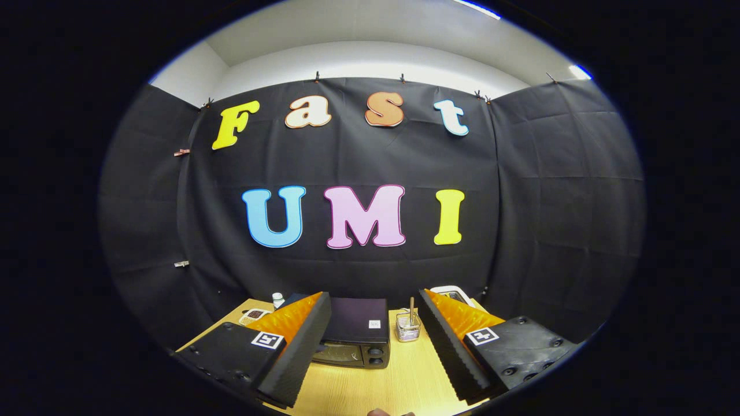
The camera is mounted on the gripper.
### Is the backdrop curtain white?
No, it's black.

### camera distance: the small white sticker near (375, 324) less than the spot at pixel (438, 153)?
Yes.

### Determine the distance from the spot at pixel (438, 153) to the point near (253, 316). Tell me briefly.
~1.326 metres

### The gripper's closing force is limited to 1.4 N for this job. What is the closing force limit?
The closing force limit is 1.4 N.

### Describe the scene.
A two-jawed gripper with orange inner parts reaches over a light wooden table holding a dark boxy appliance, a small clear container and a few other items. Behind it, a black curtain displays large colorful letters spelling "Fast UMI".

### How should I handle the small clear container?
Grip it gently and keep it upright.

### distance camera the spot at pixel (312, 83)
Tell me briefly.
0.856 metres, roughly.

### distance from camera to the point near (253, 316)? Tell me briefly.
About 0.592 metres from the camera.

